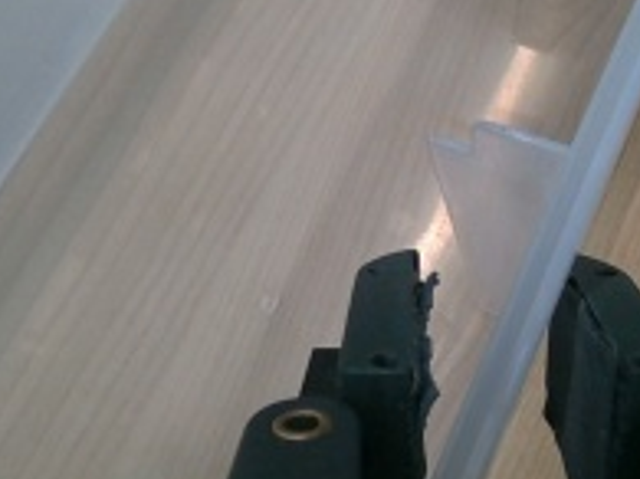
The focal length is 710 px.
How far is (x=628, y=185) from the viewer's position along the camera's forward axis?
0.174m

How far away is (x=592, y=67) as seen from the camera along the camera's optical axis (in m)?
0.186

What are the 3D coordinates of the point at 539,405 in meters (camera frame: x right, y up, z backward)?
(0.052, -0.039, -0.162)

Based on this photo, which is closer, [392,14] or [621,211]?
[621,211]

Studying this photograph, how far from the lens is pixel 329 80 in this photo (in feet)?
0.677

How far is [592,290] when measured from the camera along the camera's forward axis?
87 mm

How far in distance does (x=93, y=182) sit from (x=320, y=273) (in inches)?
2.97

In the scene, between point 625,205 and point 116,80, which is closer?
point 625,205

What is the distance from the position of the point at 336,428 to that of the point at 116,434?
133mm

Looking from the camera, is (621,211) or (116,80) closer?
(621,211)

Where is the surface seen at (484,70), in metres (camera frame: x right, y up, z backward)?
(0.046, 0.047, -0.194)

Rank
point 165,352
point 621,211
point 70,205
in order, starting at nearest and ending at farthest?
point 621,211 → point 165,352 → point 70,205

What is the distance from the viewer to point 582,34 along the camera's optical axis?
0.623 feet

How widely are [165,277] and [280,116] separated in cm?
5.5

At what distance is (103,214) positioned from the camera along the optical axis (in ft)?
0.695

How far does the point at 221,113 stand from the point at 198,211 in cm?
3.0

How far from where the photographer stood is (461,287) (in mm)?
177

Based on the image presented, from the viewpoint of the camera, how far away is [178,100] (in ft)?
0.715

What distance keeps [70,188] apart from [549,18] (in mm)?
146

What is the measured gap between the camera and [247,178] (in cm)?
20.3

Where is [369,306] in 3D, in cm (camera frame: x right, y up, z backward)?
(0.7, -0.9, -9.1)

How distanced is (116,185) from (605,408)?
0.556ft

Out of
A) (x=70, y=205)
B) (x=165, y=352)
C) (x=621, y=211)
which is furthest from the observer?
(x=70, y=205)
